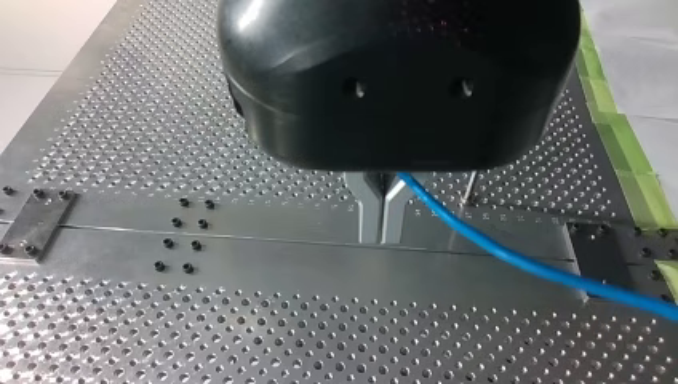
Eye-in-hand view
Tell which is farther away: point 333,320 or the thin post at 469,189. The thin post at 469,189
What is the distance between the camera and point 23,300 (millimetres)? 489 millimetres
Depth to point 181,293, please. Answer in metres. 0.50 metres
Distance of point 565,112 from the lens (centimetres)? 70 centimetres
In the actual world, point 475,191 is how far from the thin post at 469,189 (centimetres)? 3 centimetres
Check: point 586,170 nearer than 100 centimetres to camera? Yes
